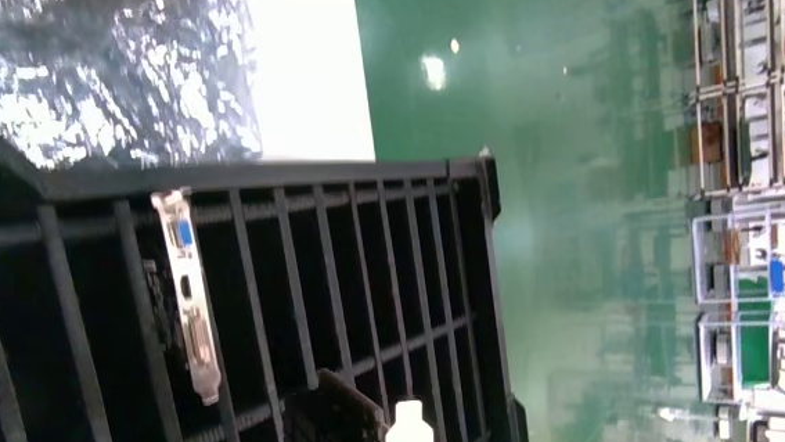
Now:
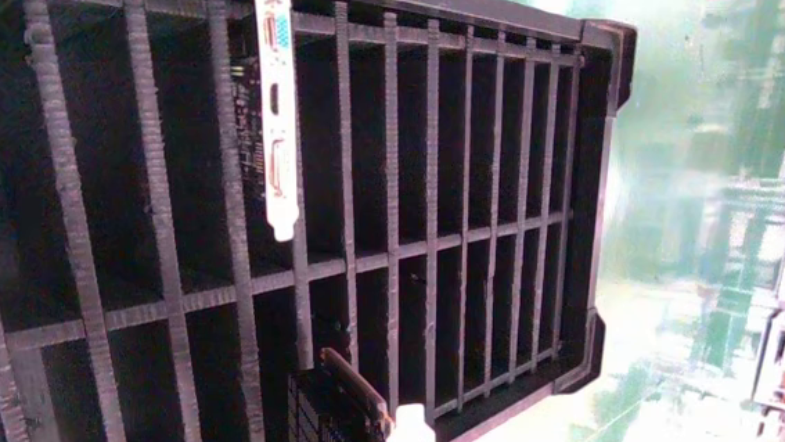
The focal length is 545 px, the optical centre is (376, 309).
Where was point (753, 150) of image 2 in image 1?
[642, 175]
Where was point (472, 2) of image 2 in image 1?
[349, 168]
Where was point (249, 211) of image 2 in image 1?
[175, 383]
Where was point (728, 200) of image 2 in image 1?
[632, 222]
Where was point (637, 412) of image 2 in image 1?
[601, 435]
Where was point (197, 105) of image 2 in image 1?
[117, 311]
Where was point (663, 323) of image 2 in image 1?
[603, 346]
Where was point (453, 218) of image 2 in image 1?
[364, 344]
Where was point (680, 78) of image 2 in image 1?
[562, 128]
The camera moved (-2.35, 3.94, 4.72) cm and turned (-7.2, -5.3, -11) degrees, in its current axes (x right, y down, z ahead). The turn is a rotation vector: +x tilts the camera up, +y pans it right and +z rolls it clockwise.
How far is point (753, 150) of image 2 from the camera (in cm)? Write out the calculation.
In image 1: (642, 175)
Lens distortion: small
With the camera's turn undone = (642, 175) rotated by (7.2, 5.3, 11) degrees = (748, 155)
Parallax in x = 748 − 753 = -5 px, too small to triangulate
Depth by eye ≈ 387.8 cm
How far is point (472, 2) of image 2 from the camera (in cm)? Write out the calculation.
In image 1: (349, 168)
Lens distortion: small
With the camera's turn undone = (349, 168) rotated by (7.2, 5.3, 11) degrees = (435, 94)
Parallax in y = 94 − 2 = 92 px
Pixels from centre = 94 − 309 = -215 px
Depth = (focal length × move down − pixels from centre × move ahead) / parallax = (545 × 3.94 − (-215) × 4.72) / 92 = (2147.3 − (-1014.8)) / 92 = 3162.1 / 92 = 34.4 cm
